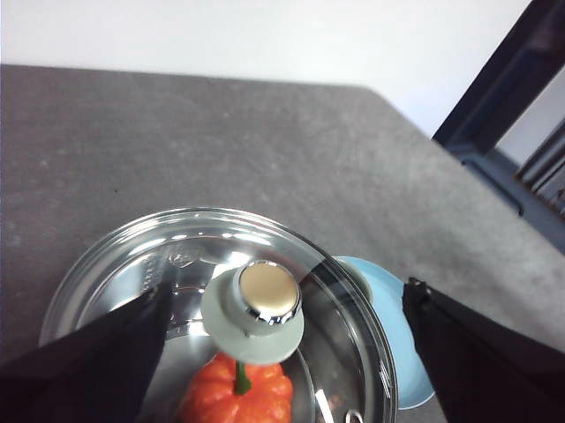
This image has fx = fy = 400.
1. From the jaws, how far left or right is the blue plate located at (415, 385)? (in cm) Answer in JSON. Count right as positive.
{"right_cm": 14.6}
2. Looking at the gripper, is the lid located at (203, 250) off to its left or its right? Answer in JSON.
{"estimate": "left"}
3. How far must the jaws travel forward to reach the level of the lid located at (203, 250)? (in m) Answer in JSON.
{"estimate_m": 0.196}
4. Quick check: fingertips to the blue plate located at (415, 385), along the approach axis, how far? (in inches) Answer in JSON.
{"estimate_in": 9.9}
